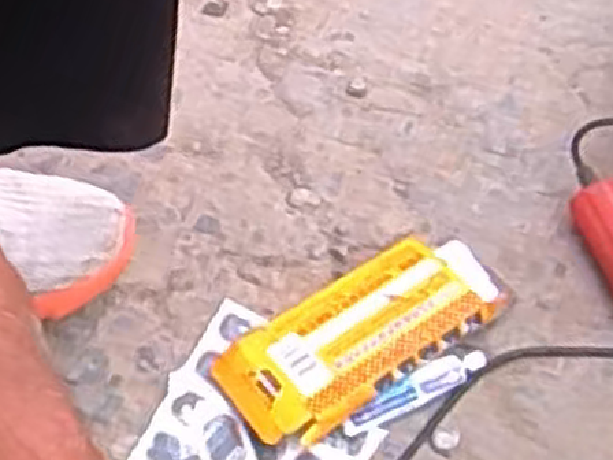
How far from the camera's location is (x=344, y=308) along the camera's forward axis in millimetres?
666

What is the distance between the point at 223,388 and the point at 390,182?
20.6 centimetres

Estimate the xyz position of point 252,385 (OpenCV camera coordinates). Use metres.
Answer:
(-0.033, 0.093, 0.634)

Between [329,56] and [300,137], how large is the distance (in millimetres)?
80

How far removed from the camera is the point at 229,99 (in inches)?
30.47

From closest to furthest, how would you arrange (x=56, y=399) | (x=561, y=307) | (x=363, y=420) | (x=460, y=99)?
(x=56, y=399) < (x=363, y=420) < (x=561, y=307) < (x=460, y=99)

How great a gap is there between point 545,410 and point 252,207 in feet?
0.753

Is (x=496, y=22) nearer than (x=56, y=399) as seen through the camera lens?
No

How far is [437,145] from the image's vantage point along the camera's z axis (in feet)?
2.560

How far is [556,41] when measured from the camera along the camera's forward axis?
85.6cm

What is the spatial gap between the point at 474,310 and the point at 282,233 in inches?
5.42

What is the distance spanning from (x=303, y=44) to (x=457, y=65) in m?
0.120

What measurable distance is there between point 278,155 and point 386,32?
0.151 metres

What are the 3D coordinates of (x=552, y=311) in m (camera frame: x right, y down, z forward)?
(0.161, 0.053, 0.721)

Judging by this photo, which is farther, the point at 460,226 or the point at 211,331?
the point at 460,226

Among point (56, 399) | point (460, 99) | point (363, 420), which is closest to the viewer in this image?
point (56, 399)

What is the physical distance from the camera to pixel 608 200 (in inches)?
28.58

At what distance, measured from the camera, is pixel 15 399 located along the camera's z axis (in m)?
0.261

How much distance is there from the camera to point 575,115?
0.815 meters

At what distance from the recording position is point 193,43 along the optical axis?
79.3 cm

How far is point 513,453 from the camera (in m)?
0.664

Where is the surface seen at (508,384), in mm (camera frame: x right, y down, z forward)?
(125, 96, 685)

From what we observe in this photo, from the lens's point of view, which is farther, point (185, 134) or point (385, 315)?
point (185, 134)
